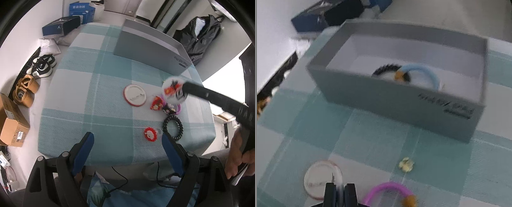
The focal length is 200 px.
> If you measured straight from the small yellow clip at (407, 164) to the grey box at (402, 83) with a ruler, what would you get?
75 mm
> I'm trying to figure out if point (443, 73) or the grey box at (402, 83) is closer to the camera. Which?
the grey box at (402, 83)
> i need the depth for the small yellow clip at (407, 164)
178 mm
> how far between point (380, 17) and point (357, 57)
1101 mm
